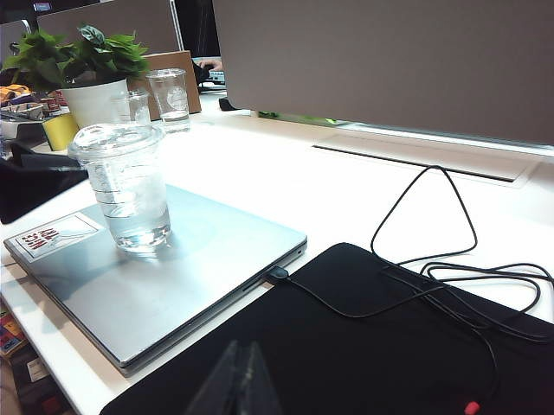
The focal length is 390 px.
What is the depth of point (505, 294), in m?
0.359
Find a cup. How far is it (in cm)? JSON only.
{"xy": [118, 153], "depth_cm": 37.9}
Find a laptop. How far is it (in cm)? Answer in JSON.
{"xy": [135, 303], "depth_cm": 36.6}
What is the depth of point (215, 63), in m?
1.622
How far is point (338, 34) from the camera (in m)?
0.792
